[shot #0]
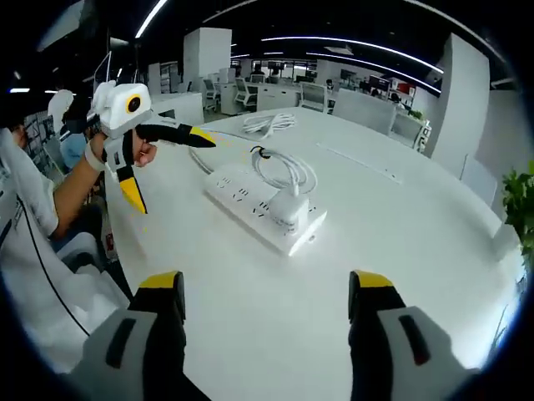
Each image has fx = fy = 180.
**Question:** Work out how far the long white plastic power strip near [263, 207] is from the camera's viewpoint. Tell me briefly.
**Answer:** Approximately 24.4 cm.

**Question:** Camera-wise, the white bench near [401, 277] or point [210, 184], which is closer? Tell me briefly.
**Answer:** It looks like the white bench near [401, 277] is nearer.

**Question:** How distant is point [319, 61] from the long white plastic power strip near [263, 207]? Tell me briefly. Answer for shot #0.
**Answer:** Looks like 564.4 cm.

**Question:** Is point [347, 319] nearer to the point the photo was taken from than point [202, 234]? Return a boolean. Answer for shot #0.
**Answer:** True

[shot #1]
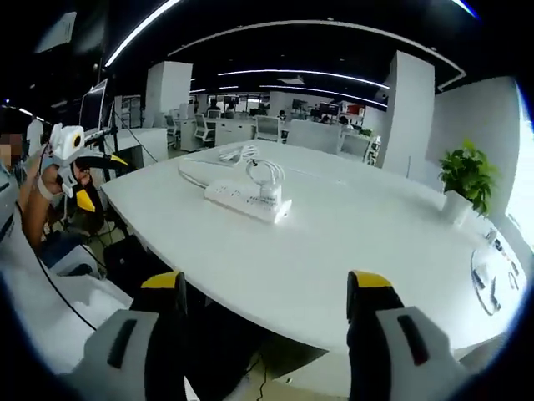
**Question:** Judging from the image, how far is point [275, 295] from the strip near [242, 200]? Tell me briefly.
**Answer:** They're about 22.3 cm apart.

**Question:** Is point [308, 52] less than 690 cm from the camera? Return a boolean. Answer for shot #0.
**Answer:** True

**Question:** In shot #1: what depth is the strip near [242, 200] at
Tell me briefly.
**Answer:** 38.4 cm.

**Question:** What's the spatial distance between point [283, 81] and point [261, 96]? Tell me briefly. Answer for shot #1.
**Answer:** Around 80.5 cm.

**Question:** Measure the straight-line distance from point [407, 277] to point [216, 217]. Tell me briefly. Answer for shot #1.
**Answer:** That's roughly 41.4 cm.

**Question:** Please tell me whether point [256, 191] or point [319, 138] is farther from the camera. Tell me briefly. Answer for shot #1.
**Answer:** point [319, 138]

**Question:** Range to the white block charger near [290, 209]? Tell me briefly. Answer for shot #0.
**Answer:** It's about 18.7 cm away.

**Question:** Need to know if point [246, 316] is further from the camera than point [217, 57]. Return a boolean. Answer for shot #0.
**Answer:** False

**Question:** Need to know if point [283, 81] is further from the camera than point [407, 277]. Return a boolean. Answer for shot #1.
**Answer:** True

